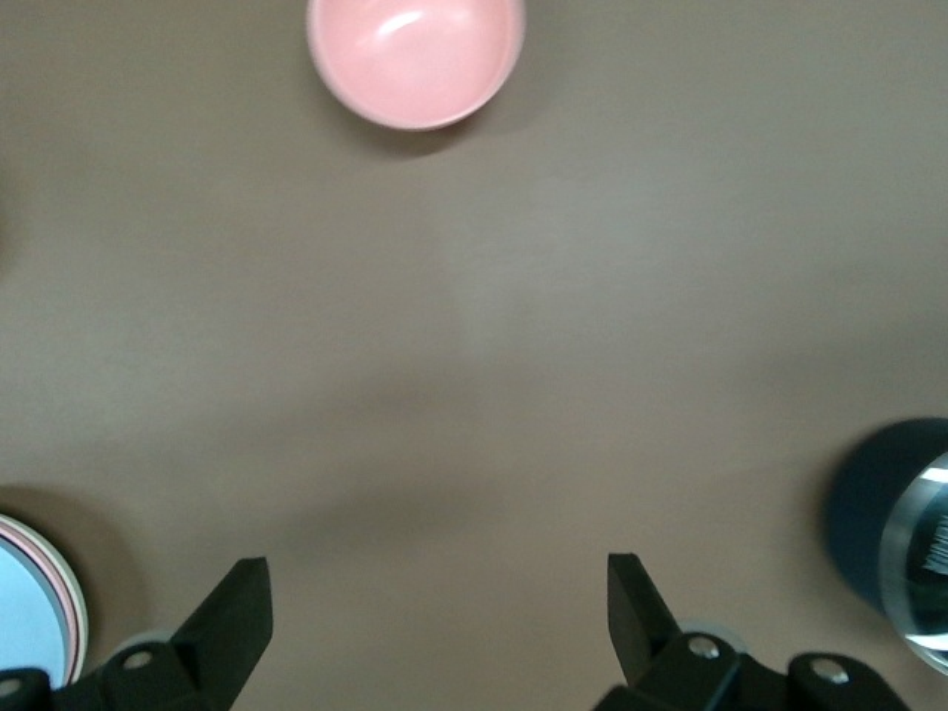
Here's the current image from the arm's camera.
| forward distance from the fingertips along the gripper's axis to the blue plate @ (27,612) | 10 in |
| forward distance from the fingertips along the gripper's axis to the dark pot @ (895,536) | 7 in |
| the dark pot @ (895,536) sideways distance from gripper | right by 11 in |
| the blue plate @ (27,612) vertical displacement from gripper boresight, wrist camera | down by 6 in |
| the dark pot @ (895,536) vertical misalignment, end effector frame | down by 3 in |
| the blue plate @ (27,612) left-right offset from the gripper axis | left by 13 in |
